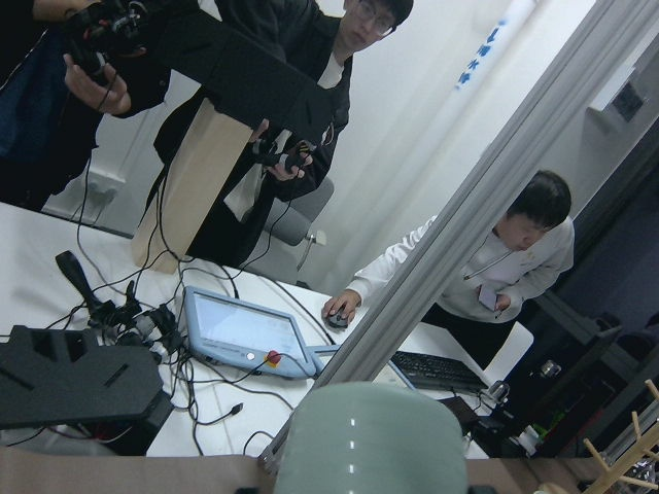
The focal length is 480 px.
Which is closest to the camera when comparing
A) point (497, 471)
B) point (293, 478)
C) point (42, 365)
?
point (293, 478)

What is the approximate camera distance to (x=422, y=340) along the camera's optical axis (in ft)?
5.578

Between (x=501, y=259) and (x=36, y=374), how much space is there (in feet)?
4.579

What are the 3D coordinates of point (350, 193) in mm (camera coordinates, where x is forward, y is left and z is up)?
(2789, -120, 325)

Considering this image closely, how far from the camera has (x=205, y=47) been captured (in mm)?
900

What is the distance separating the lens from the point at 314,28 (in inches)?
53.18

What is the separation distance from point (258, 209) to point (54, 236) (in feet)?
2.083

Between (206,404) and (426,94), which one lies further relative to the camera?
(426,94)

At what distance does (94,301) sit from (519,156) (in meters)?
0.723

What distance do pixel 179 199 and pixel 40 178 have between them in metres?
0.531

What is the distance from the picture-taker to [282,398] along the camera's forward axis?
38.67 inches

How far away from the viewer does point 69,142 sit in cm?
129.8

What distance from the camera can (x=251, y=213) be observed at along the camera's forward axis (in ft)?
4.992

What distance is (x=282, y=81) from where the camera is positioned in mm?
1002

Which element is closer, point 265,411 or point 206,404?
point 206,404

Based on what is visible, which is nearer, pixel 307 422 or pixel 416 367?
pixel 307 422

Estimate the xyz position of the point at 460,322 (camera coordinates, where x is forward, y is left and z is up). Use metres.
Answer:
(1.911, -0.521, -0.291)

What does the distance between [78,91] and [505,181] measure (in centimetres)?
84.6

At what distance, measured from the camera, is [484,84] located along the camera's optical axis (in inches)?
99.39

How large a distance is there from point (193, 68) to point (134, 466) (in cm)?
69.8

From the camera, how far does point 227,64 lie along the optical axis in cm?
93.2

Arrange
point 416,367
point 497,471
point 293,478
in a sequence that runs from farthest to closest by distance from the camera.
1. point 416,367
2. point 497,471
3. point 293,478

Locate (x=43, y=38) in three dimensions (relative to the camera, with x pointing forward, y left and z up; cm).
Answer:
(113.7, 68.3, 50.5)
